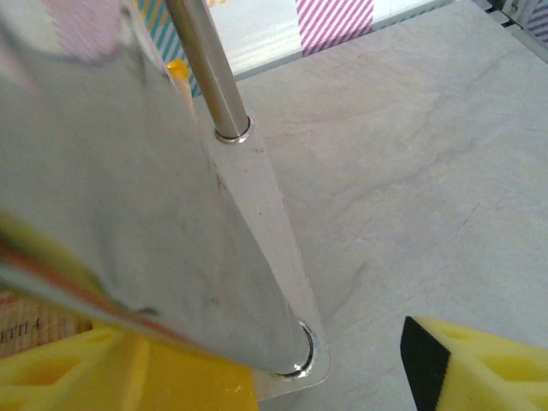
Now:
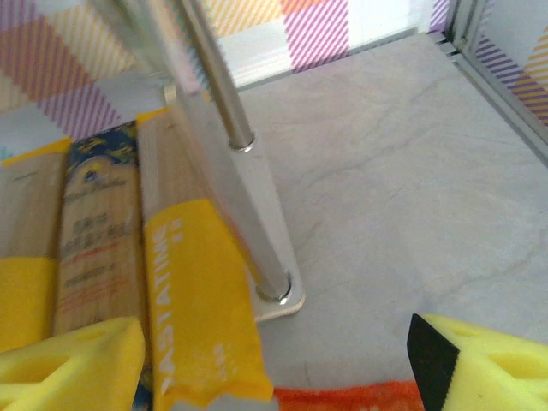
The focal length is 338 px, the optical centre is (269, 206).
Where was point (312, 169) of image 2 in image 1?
[346, 185]
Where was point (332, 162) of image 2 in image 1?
[373, 174]
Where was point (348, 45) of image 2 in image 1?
[371, 18]
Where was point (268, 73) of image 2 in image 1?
[271, 56]
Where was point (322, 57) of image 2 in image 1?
[339, 34]
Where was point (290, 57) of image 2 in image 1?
[300, 35]
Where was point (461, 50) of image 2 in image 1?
[514, 21]
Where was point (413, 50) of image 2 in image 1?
[458, 21]
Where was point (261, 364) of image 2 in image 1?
out of view
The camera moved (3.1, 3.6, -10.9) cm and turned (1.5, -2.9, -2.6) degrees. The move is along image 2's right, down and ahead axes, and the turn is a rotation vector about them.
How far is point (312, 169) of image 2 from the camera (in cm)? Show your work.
Same point in image 1: (346, 185)
Lens distortion: small
Without the rotation = (346, 185) rotated by (-1.5, 2.9, 2.6) degrees = (365, 198)
Parallax in x = 365 - 312 = 53 px
Pixels from centre = 365 - 269 = 96 px
Depth = (focal length · move right - pixels from centre · move ahead) / parallax = (338 · 3.1 - 96 · (-10.9)) / 53 = (1047.8 - (-1046.4)) / 53 = 2094.2 / 53 = 39.5 cm
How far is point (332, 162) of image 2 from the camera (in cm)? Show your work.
Same point in image 1: (373, 174)
Lens distortion: small
Without the rotation = (373, 174) rotated by (-1.5, 2.9, 2.6) degrees = (393, 188)
Parallax in x = 393 - 332 = 61 px
Pixels from centre = 393 - 269 = 124 px
Depth = (focal length · move right - pixels from centre · move ahead) / parallax = (338 · 3.1 - 124 · (-10.9)) / 61 = (1047.8 - (-1351.6)) / 61 = 2399.4 / 61 = 39.3 cm
